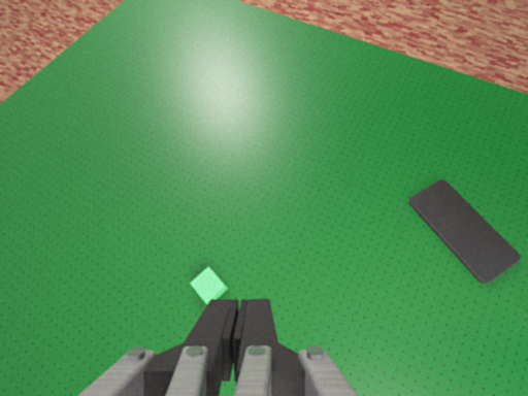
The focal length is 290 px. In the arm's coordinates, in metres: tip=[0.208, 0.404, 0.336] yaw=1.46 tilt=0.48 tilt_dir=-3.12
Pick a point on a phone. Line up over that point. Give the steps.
Phone: at (464, 231)
Going straight down, the gripper lands at: (272, 329)
Error right in the picture ≈ 0.268 m
Error up in the picture ≈ 0.121 m
Picture right, in the arm's axes = (cos(yaw), sin(yaw)) = (cos(1.46), sin(1.46)) = (0.111, 0.994)
Picture up, in the arm's axes = (-sin(yaw), cos(yaw)) = (-0.994, 0.111)
Move = error right * picture right + error up * picture up = 0.268 * (0.111, 0.994) + 0.121 * (-0.994, 0.111) = (-0.091, 0.280) m
Target = tip + move = (0.208, 0.404) + (-0.091, 0.280) = (0.117, 0.684) m
Distance to move = sqrt((-0.091)^2 + 0.280^2) = 0.294 m
Lined up before moving (within 0.02 m)? 0.294 >= 0.02, so no
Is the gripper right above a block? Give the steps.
Block: at (208, 286)
Going straight down, the gripper lands at: (272, 329)
Error right in the picture ≈ -0.081 m
Error up in the picture ≈ 0.052 m
Picture right, in the arm's axes = (cos(yaw), sin(yaw)) = (cos(1.46), sin(1.46)) = (0.111, 0.994)
Picture up, in the arm's axes = (-sin(yaw), cos(yaw)) = (-0.994, 0.111)
Move = error right * picture right + error up * picture up = -0.081 * (0.111, 0.994) + 0.052 * (-0.994, 0.111) = (-0.061, -0.075) m
Target = tip + move = (0.208, 0.404) + (-0.061, -0.075) = (0.147, 0.329) m
Distance to move = sqrt((-0.061)^2 + (-0.075)^2) = 0.097 m
Lined up (within 0.02 m)? 0.097 >= 0.02, so no
